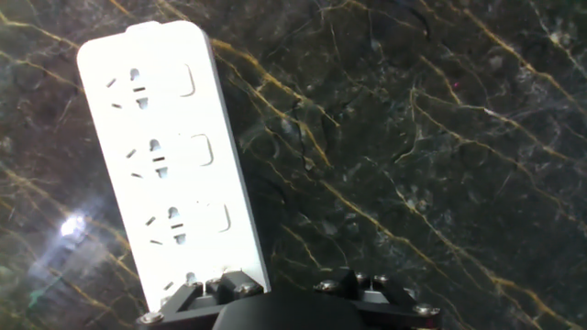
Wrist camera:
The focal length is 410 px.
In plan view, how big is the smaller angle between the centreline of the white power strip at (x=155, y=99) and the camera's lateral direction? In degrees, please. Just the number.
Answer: 77
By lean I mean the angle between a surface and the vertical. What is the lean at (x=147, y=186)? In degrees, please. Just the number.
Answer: 89
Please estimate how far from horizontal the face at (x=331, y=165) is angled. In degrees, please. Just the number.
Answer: 0
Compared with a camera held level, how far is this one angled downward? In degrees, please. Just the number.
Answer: 82
